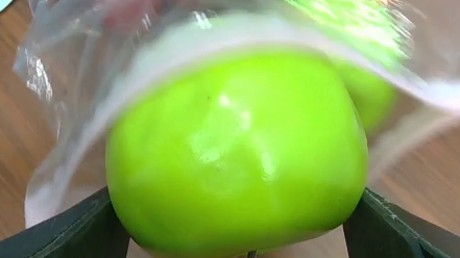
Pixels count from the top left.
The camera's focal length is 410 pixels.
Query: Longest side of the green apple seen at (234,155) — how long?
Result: 7.6 cm
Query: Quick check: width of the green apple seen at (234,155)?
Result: 5.2 cm
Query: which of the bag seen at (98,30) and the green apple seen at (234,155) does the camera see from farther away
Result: The bag
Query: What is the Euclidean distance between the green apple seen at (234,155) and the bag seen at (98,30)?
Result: 8.0 cm
